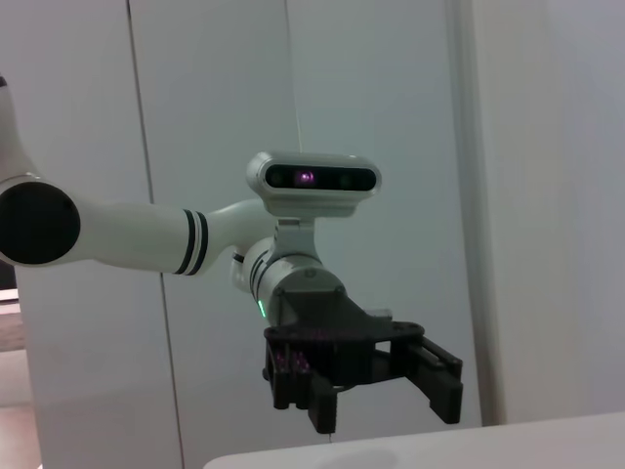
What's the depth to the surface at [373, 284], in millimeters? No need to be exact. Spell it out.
One thousand one hundred eighty-five millimetres

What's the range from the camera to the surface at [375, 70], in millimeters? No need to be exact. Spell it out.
One thousand one hundred forty-nine millimetres

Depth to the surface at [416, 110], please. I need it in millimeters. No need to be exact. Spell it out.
One thousand one hundred forty-three millimetres

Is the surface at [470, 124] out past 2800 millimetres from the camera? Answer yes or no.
No

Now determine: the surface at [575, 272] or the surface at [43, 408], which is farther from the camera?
The surface at [43, 408]

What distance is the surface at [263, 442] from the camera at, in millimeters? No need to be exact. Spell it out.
One thousand two hundred eighty-three millimetres

